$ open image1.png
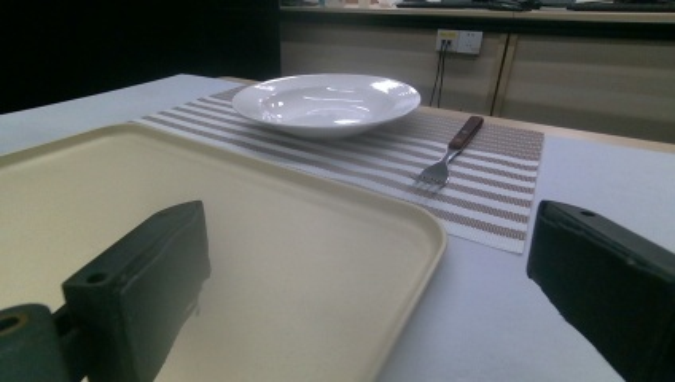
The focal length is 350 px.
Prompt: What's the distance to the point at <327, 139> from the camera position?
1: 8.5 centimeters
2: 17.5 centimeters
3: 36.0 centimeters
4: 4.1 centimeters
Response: 3

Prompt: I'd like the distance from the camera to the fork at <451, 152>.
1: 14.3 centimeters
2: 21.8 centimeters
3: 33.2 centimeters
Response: 3

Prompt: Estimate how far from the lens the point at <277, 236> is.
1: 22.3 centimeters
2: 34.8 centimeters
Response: 1

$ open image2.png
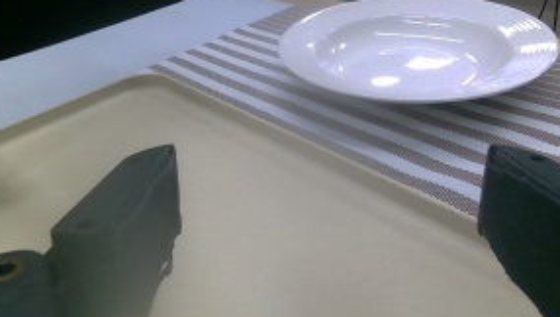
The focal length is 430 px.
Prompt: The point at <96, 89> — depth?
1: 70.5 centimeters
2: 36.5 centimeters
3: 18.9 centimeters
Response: 2

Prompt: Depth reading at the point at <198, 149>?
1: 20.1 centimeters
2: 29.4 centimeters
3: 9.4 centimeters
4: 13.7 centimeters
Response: 2

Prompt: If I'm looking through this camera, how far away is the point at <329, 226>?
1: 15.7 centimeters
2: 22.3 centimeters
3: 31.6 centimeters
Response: 2

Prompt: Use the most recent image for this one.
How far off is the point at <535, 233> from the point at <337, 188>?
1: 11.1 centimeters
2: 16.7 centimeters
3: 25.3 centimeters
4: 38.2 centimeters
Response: 2

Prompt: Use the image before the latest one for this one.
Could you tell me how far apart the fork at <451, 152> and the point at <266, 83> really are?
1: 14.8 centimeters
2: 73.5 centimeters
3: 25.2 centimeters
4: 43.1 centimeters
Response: 3

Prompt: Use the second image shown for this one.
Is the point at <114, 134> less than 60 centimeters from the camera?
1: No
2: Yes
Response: 2

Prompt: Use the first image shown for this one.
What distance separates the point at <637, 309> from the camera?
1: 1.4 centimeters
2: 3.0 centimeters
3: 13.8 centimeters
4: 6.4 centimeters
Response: 4

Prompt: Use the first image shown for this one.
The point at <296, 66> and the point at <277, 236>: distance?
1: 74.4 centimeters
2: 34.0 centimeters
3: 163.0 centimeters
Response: 3

